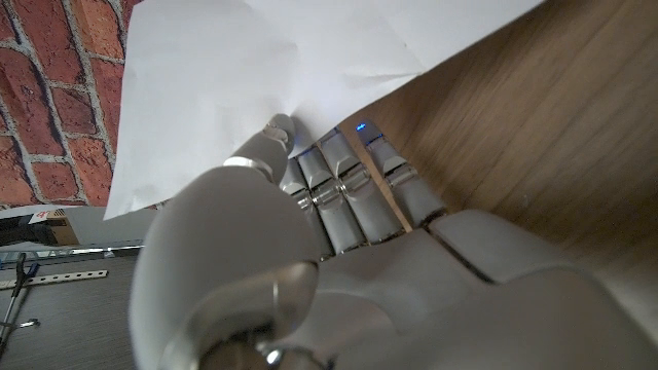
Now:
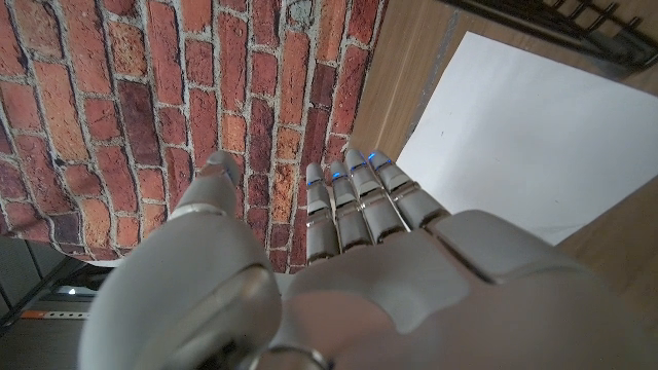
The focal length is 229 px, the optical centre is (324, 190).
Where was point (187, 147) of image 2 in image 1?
[20, 45]
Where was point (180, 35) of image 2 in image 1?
out of view
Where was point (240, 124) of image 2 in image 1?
[106, 14]
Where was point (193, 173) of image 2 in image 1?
[46, 88]
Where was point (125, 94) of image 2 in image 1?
out of view
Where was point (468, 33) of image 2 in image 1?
out of view
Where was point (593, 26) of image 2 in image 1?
out of view
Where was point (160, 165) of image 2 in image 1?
out of view
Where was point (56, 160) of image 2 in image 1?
out of view
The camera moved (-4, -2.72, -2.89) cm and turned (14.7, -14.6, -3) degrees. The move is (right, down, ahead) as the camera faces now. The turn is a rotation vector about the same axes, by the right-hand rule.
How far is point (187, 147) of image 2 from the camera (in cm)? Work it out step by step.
Same point in image 1: (20, 45)
Lens distortion: small, but non-square pixels can throw off triangulation
Depth by eye ≈ 59.1 cm
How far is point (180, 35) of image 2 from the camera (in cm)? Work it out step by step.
Same point in image 1: out of view, so can't triangulate
Depth by eye ≈ 48.3 cm
